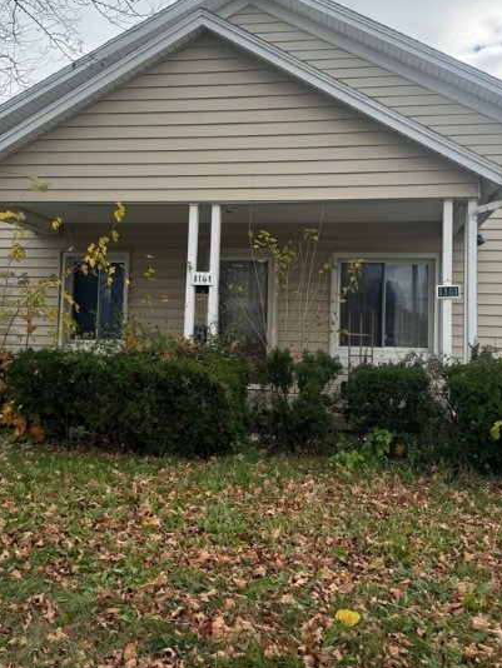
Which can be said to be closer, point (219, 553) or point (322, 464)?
point (219, 553)

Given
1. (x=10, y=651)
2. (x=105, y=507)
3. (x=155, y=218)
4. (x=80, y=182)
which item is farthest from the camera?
(x=155, y=218)

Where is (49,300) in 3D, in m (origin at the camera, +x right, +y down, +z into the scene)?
(-3.54, -0.60, 10.43)

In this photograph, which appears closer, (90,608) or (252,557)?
(90,608)

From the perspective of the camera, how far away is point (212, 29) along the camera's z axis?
7.49 m

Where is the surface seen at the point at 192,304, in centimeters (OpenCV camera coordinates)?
(-78, -40, 786)

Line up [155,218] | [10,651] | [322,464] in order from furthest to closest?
[155,218], [322,464], [10,651]

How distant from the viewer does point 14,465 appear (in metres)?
6.27

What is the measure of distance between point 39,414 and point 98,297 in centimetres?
390

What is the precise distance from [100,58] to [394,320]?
6.63 metres

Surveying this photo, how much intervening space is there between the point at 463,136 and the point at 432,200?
2549mm

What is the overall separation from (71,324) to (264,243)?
11.4 feet

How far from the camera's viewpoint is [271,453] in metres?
7.11

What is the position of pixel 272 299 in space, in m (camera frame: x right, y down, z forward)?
(0.36, -0.59, 9.85)

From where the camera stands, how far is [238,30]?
7349mm

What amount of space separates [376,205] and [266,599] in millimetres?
5584

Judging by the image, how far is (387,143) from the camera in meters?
7.15

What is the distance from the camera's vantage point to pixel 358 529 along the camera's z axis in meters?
4.71

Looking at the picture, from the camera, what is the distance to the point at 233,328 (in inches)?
339

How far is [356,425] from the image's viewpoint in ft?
22.9

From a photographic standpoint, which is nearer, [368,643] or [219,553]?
[368,643]

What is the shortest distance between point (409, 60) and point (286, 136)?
130 inches

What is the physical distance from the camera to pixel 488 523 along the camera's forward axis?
5.01m
